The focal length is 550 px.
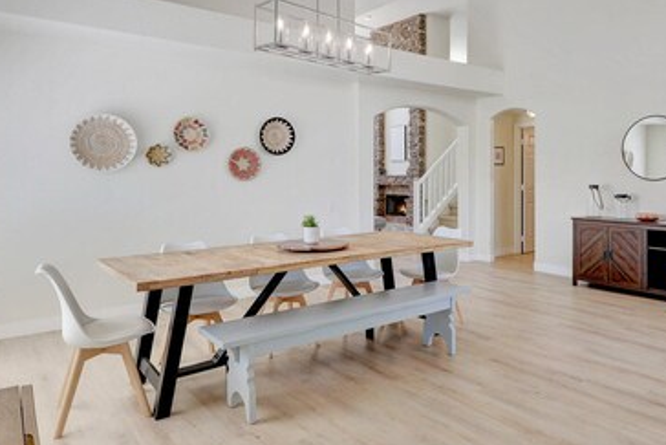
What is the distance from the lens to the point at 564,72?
638 centimetres

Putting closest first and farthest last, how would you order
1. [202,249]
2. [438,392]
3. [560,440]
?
1. [560,440]
2. [438,392]
3. [202,249]

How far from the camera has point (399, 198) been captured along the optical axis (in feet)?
36.7

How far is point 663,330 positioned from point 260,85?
175 inches

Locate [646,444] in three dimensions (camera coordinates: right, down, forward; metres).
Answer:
(1.53, 1.08, 2.56)

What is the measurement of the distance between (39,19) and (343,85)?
308 centimetres

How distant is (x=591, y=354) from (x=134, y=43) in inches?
173

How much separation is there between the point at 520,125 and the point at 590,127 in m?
1.97

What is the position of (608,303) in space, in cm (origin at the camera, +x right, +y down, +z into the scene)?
(275, 81, 518)

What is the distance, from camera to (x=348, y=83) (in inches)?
250

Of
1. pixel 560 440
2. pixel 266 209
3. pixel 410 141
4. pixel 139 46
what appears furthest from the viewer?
pixel 410 141

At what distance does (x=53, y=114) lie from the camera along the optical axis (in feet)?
15.8

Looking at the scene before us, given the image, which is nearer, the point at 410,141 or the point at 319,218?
the point at 319,218

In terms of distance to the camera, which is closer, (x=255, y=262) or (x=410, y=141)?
(x=255, y=262)

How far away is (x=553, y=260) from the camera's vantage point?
672 cm

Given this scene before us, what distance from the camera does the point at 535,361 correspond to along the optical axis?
3713 millimetres

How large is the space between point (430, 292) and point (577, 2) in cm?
444

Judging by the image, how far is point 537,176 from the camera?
6851 millimetres

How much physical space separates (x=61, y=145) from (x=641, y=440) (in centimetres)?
469

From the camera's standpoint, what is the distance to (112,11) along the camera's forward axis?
441 centimetres

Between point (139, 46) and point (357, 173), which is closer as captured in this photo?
point (139, 46)

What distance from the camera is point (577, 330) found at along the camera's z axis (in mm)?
4356

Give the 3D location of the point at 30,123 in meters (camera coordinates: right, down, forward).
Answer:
(-2.37, -0.81, 4.73)
